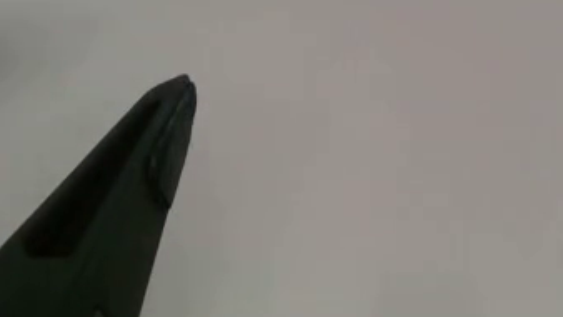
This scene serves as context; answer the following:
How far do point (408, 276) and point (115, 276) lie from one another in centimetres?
24.2

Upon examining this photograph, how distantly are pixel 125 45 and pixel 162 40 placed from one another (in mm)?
26

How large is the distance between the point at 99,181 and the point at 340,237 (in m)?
0.24

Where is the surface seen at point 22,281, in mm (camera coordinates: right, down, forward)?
(-32, 15, 77)

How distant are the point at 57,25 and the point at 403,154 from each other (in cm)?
28.0

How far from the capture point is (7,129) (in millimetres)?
382

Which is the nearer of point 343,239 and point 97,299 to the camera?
point 97,299

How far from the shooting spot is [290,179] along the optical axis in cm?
34.5

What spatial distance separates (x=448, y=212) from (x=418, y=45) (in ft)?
0.47

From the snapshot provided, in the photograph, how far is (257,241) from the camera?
32.4cm

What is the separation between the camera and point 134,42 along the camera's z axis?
0.42 m

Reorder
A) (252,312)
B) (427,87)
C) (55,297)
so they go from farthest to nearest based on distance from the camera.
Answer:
(427,87)
(252,312)
(55,297)

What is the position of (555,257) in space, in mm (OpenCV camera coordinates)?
(159, 58, 303)

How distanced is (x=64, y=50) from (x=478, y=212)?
0.31m

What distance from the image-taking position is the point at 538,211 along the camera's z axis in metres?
0.32

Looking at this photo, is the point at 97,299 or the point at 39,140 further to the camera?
the point at 39,140

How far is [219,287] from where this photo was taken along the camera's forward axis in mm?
309

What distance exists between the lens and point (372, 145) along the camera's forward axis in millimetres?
355

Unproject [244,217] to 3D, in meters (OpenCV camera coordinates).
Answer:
(-0.020, 0.034, 0.333)

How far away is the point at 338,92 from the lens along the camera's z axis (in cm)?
38.3

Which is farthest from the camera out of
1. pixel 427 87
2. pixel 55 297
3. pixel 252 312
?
pixel 427 87

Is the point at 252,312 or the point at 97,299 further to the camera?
the point at 252,312

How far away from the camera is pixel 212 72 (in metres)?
0.40
